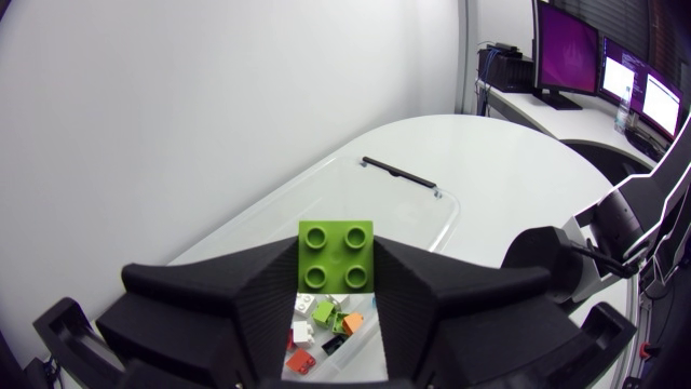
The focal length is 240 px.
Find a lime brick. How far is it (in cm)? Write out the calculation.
Pixel: (337, 256)
Opposite edges: (335, 220), (335, 293)
Apparent span = 293 - 220 = 73 px
True span ≈ 3.0 cm
Distance = focal length · true span / apparent span = 240 · 3.0 / 73 = 9.9 cm
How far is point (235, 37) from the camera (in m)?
0.401
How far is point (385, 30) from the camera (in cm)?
70.5
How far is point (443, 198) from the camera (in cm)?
25.9
